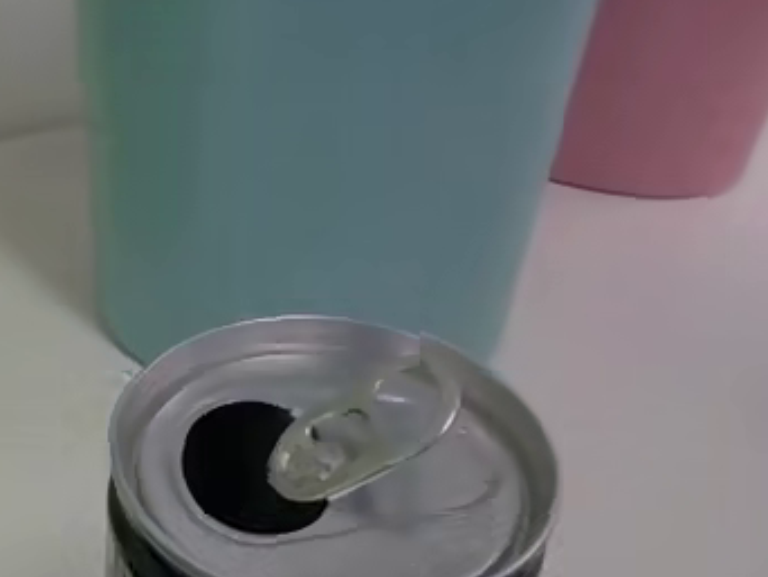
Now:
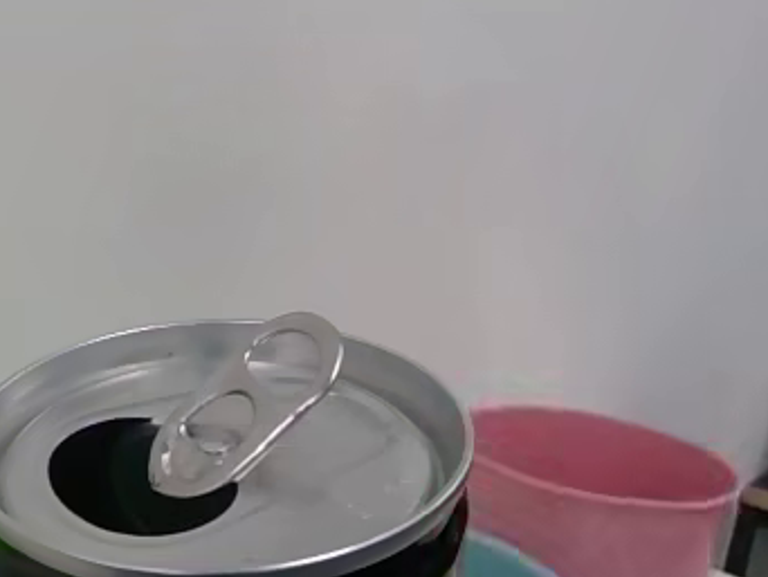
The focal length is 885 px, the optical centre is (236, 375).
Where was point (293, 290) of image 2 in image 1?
out of view
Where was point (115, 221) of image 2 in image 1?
out of view
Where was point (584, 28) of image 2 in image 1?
out of view
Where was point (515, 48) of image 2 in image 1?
out of view
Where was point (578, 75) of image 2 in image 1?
out of view
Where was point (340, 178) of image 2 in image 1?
out of view
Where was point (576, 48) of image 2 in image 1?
out of view
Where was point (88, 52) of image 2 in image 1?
out of view
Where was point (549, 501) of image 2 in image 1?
out of view
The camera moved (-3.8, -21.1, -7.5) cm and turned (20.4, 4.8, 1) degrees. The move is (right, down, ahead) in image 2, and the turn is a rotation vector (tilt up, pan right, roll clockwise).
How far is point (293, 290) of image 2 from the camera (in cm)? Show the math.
Same point in image 1: out of view, so can't triangulate
Depth by eye: about 56.3 cm
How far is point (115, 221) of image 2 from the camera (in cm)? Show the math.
Same point in image 1: out of view, so can't triangulate
Depth by eye: about 46.0 cm
